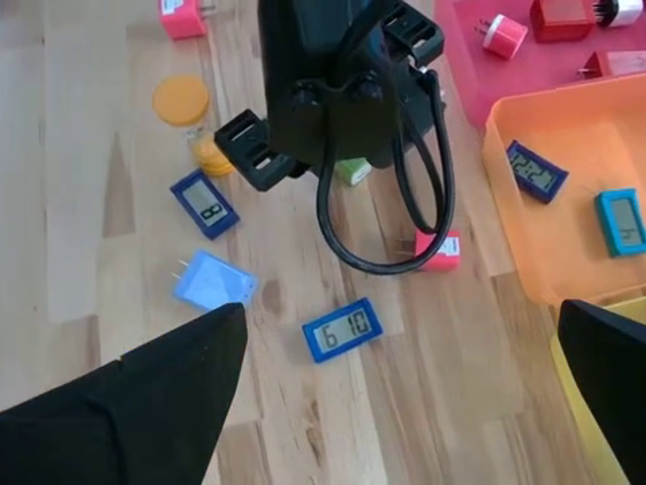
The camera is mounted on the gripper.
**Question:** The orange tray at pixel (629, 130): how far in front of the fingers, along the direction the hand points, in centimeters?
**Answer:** 36.5 cm

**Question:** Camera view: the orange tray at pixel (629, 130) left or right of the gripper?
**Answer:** Right

